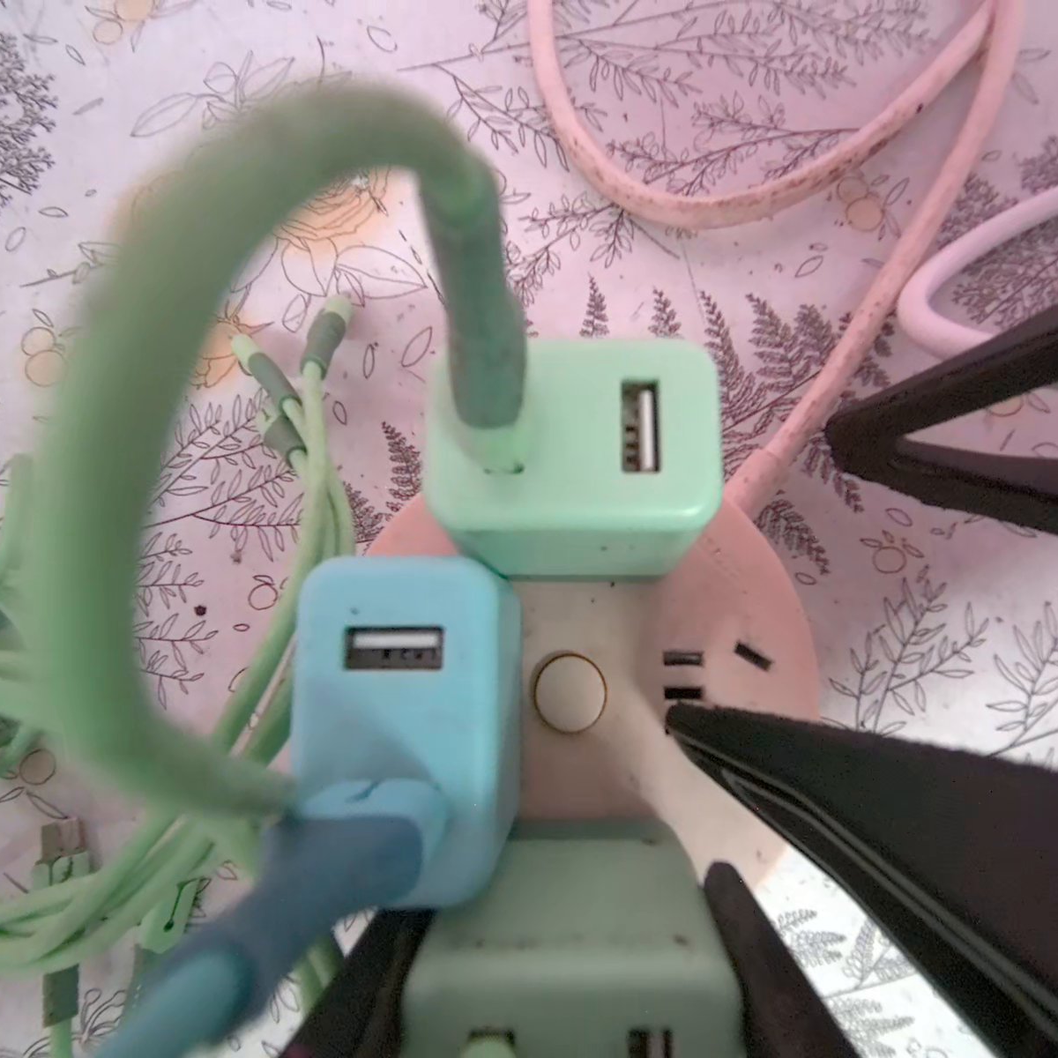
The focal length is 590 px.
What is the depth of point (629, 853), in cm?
9.3
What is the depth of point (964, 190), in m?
0.161
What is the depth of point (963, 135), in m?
0.163
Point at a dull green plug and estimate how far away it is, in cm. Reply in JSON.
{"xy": [567, 970], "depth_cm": 6.8}
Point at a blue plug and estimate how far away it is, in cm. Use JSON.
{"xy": [401, 697], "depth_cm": 7.8}
